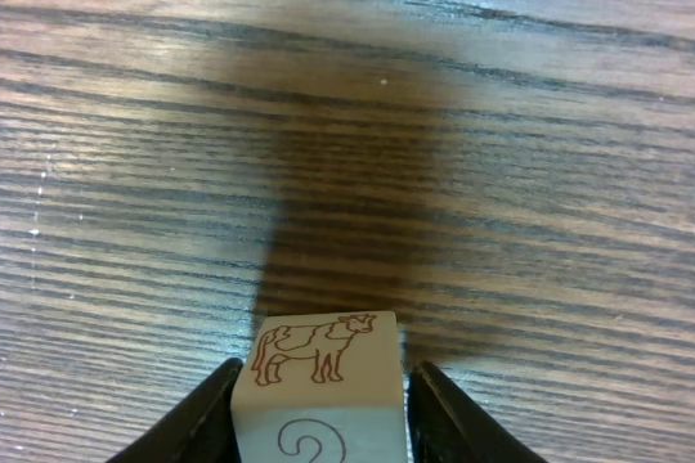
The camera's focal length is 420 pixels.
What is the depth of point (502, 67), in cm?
7.8
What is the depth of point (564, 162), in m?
0.08
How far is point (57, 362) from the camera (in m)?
0.11
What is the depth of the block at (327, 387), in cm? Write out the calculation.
Actual span ~ 3.1 cm
Opposite edges: (236, 387), (402, 387)
Apparent span = 402 - 236 = 166 px
Distance from the camera = focal length * actual span / apparent span = 420 * 3.1 / 166 = 7.8 cm
